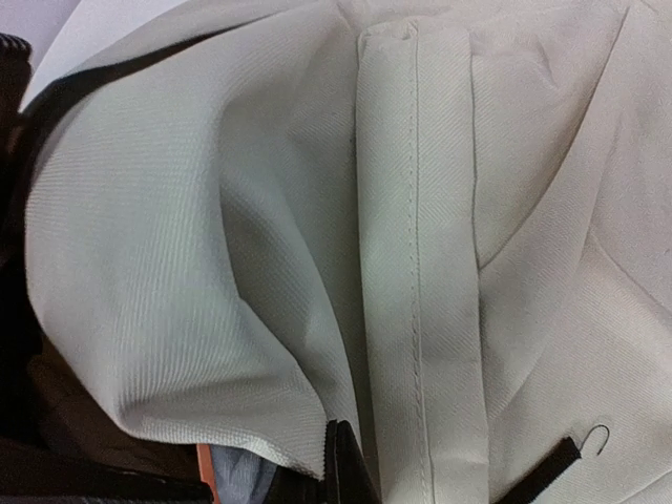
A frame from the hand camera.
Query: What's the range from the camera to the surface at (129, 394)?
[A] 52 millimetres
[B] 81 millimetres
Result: [B]
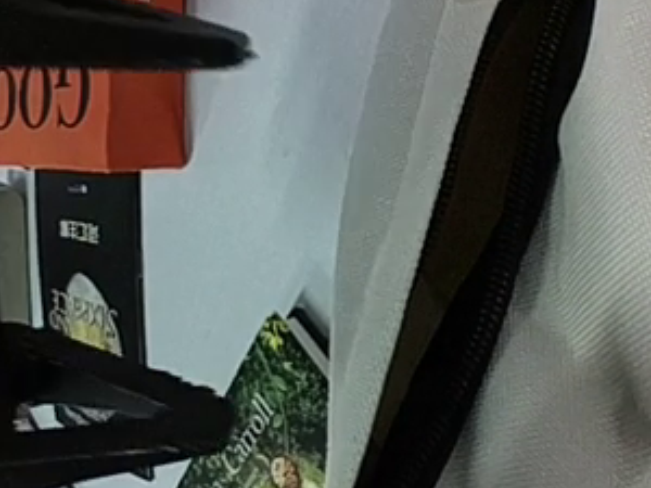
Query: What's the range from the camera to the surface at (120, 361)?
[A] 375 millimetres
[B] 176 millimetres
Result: [B]
